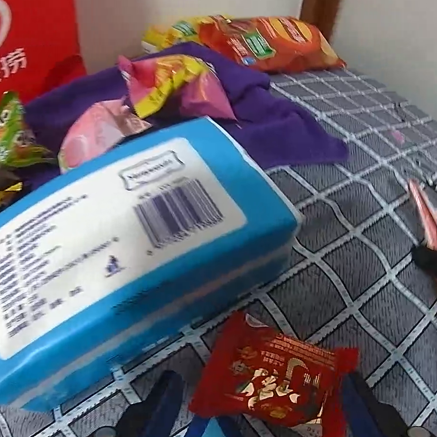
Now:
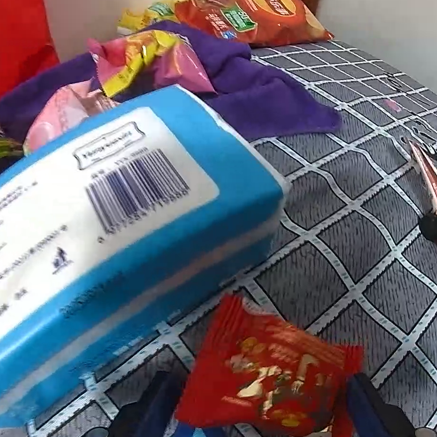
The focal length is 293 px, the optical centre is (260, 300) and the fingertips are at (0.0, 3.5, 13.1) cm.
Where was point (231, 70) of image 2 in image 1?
[251, 99]
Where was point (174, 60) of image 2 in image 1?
[200, 87]
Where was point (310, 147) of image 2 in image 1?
[319, 177]
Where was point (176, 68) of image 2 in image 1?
[202, 95]
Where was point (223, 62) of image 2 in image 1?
[244, 90]
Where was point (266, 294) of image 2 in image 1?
[277, 305]
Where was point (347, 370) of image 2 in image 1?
[340, 374]
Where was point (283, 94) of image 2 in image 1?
[298, 128]
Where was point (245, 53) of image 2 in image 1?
[264, 83]
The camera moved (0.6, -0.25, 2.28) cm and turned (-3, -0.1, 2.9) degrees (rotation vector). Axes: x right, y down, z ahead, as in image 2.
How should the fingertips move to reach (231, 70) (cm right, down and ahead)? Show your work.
In image 1: (251, 99)
Lens distortion: too large to triangulate
Depth ≈ 17.1 cm
Right of the camera ≈ -2.2 cm
Down from the camera ≈ -17.5 cm
From the fingertips = (right, down, depth) - fingertips = (-2.2, -17.5, 17.1) - (0.0, 3.5, 13.1) = (-2.2, -21.0, 4.0) cm
Between the fingers? no
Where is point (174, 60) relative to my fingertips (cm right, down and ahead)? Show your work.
In image 1: (200, 87)
Lens distortion: too large to triangulate
Depth ≈ 14.8 cm
Right of the camera ≈ -6.1 cm
Down from the camera ≈ -16.9 cm
From the fingertips = (right, down, depth) - fingertips = (-6.1, -16.9, 14.8) - (0.0, 3.5, 13.1) = (-6.1, -20.4, 1.7) cm
Between the fingers? no
